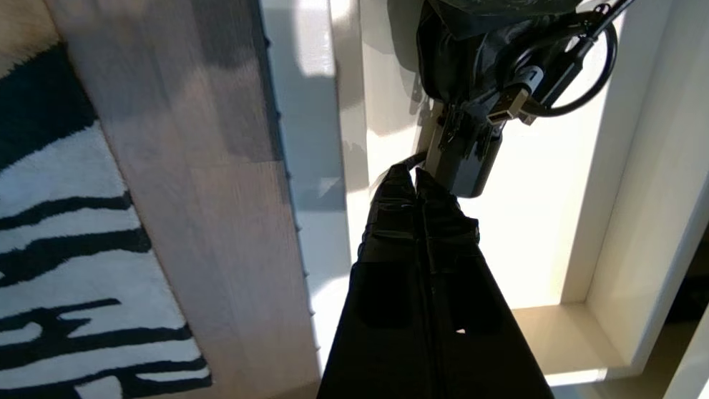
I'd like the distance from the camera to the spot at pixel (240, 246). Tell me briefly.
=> Estimated at 674 millimetres.
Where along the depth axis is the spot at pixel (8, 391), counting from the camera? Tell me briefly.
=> The camera is 769 millimetres from the spot at pixel (8, 391).
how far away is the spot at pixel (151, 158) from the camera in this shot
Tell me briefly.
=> Close to 589 millimetres.
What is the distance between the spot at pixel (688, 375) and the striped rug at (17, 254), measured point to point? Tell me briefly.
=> The distance is about 753 millimetres.
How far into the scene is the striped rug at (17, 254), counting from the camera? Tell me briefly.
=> About 633 millimetres.
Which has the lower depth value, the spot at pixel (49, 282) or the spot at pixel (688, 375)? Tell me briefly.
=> The spot at pixel (688, 375) is closer to the camera.
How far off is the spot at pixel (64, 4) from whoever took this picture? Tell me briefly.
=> The spot at pixel (64, 4) sits about 492 millimetres away.
